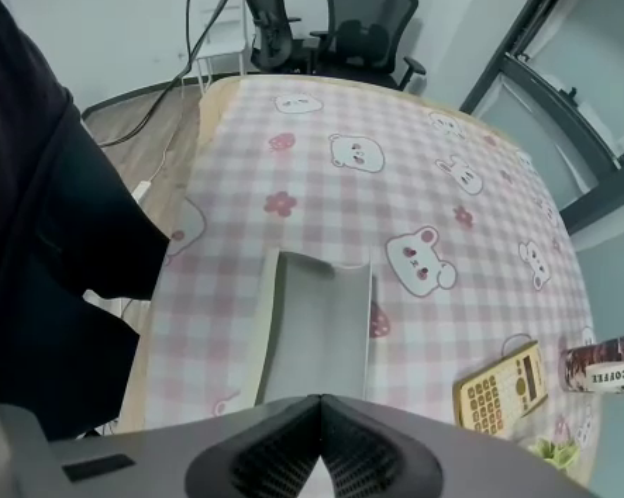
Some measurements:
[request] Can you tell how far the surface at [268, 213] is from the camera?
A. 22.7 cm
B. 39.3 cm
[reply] A.
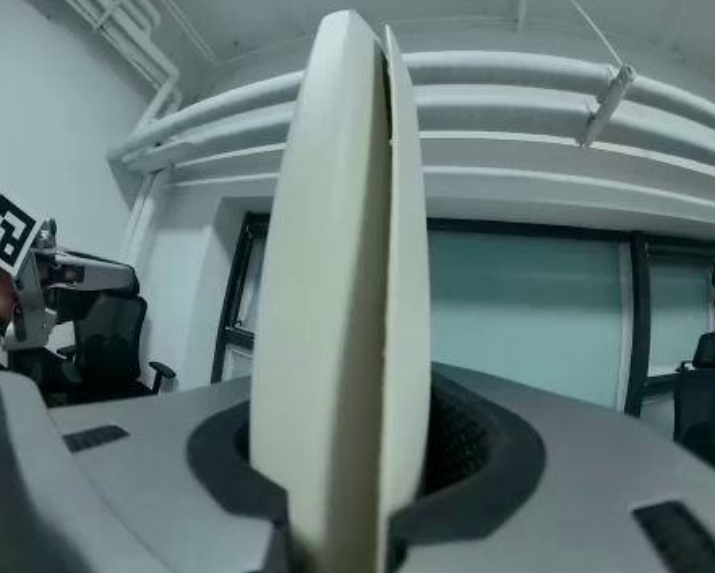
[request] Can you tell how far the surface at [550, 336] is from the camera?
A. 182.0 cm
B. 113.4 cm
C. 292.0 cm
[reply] B.
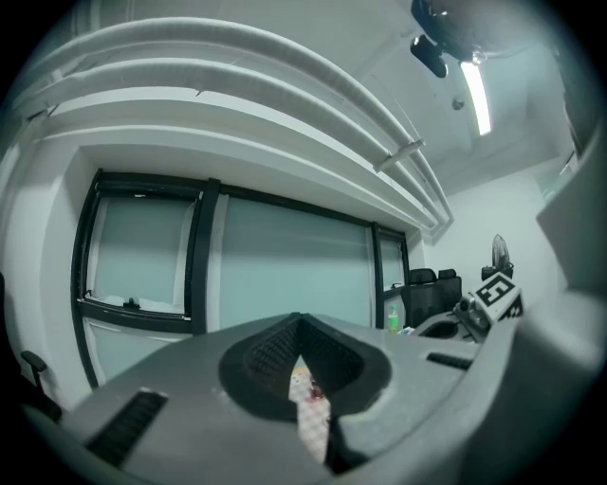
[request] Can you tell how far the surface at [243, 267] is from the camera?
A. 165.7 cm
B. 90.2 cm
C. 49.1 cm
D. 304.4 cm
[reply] B.
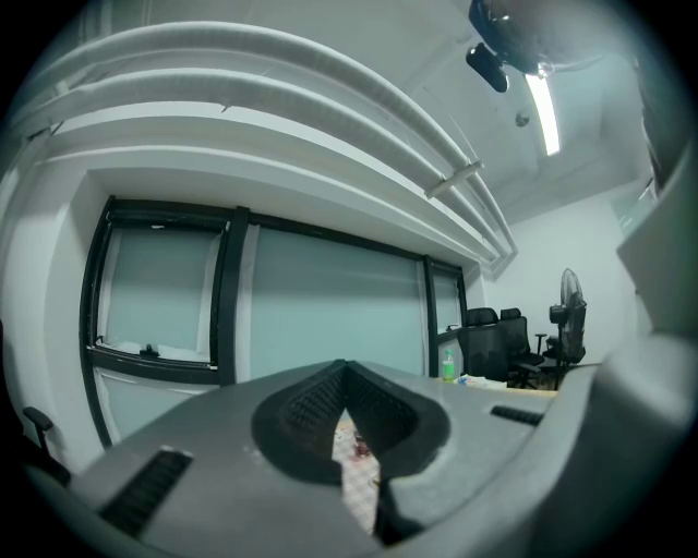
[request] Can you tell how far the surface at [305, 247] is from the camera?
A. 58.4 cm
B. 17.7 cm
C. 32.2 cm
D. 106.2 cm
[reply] D.
